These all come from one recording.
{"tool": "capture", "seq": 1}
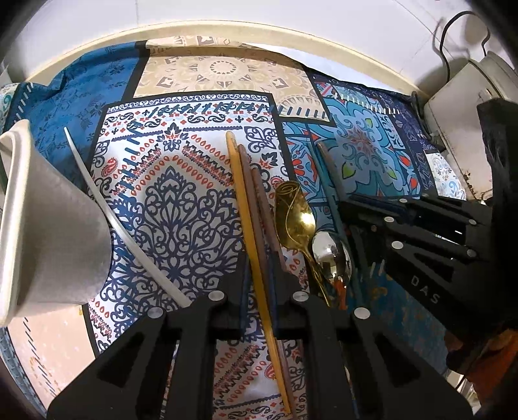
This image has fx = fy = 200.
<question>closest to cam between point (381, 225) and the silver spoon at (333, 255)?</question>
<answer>Point (381, 225) is closest.</answer>
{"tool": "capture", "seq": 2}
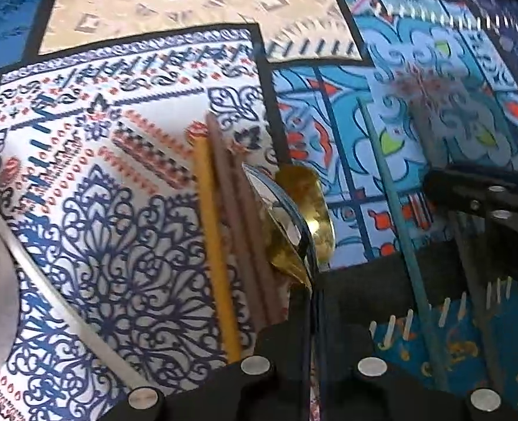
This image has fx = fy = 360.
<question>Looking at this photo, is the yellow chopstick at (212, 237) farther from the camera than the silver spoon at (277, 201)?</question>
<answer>Yes</answer>
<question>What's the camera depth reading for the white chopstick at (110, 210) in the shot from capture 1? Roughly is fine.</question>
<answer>11 centimetres from the camera.</answer>
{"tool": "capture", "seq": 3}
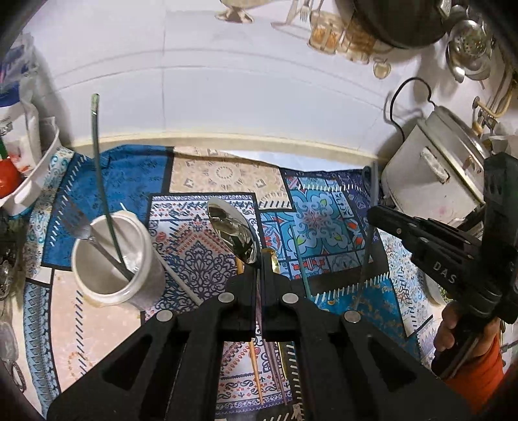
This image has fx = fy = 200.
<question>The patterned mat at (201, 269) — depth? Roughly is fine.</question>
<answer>It's about 25 centimetres away.</answer>
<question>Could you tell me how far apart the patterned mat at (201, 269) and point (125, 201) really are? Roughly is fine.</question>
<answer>Looks like 17 centimetres.</answer>
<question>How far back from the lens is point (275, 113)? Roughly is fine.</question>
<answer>It's about 34 centimetres away.</answer>
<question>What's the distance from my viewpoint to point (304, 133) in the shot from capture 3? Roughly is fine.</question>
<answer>About 39 centimetres.</answer>
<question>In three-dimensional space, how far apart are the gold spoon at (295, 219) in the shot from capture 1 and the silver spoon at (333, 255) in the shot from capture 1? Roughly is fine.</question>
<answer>Roughly 5 centimetres in a straight line.</answer>
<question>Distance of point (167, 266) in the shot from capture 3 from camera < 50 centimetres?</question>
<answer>Yes</answer>
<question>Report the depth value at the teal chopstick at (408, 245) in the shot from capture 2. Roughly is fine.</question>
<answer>Its depth is about 17 centimetres.</answer>
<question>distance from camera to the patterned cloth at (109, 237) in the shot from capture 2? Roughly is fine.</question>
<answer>About 16 centimetres from the camera.</answer>
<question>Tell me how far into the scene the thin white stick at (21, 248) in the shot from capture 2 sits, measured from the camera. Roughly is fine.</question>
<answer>I'd say 15 centimetres.</answer>
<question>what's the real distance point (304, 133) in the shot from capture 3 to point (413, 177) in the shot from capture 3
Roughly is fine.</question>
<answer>It comes to 25 centimetres.</answer>
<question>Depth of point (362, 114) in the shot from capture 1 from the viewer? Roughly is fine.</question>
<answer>It's 22 centimetres away.</answer>
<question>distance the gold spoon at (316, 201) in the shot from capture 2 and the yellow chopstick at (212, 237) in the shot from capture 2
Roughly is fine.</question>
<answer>Best guess: 5 centimetres.</answer>
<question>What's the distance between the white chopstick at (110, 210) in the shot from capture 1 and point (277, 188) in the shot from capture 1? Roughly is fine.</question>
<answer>approx 12 centimetres</answer>
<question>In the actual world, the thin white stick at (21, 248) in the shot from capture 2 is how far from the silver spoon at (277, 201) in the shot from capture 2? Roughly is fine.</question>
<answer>Around 13 centimetres, point to point.</answer>
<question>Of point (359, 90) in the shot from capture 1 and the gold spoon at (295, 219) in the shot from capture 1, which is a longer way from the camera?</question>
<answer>That would be point (359, 90) in the shot from capture 1.</answer>
